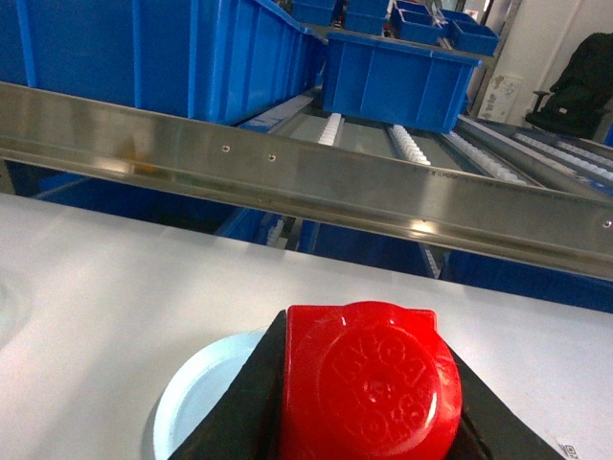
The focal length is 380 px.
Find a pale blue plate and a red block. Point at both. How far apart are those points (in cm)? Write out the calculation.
Pale blue plate: pixel (202, 393), depth: about 35.6 cm
Red block: pixel (369, 388), depth: about 6.4 cm
Gap across the image: about 16.5 cm
Depth gap = 35.6 - 6.4 = 29.2 cm
Distance = sqrt(gap across the image^2 + depth gap^2) = sqrt(16.5^2 + 29.2^2) = 33.5 cm
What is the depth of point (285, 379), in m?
0.069
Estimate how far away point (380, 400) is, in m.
0.063
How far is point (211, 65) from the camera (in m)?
0.433
